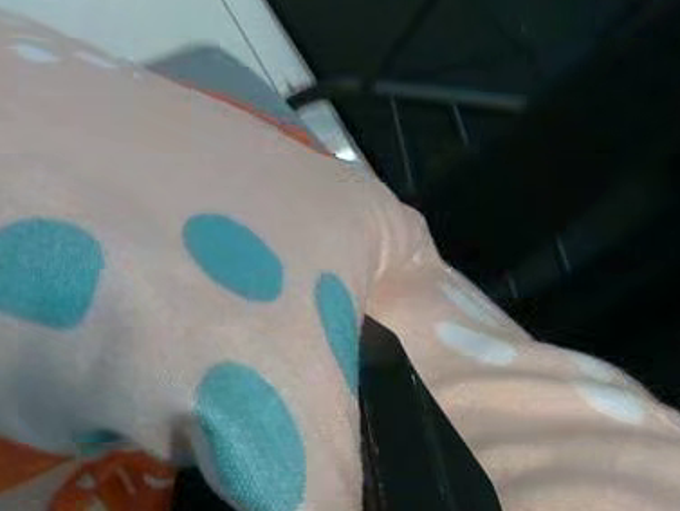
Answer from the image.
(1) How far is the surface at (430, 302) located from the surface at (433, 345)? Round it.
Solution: 1 cm.
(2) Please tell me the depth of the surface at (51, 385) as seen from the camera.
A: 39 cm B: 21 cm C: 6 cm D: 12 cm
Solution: C
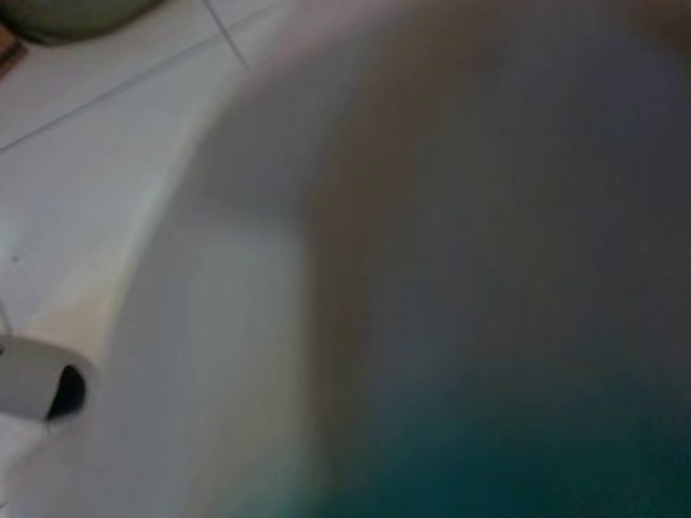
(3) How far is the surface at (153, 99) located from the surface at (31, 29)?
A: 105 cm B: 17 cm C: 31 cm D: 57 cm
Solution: C
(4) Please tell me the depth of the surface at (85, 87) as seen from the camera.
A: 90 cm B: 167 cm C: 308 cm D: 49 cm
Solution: A
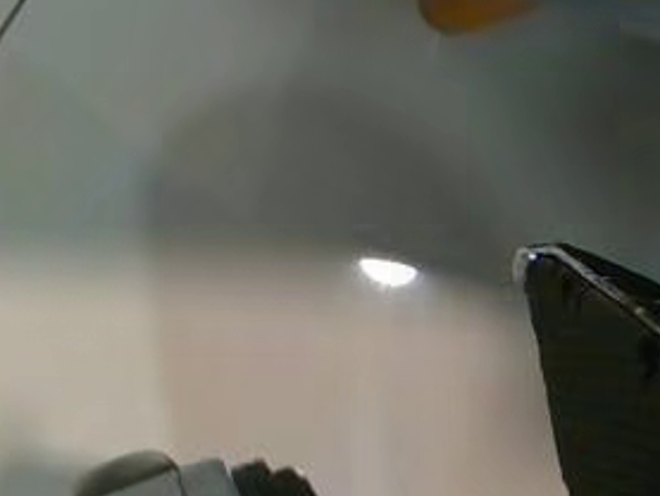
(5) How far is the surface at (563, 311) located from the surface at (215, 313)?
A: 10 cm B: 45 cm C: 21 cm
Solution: B
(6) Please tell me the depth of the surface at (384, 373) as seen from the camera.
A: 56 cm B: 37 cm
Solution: A
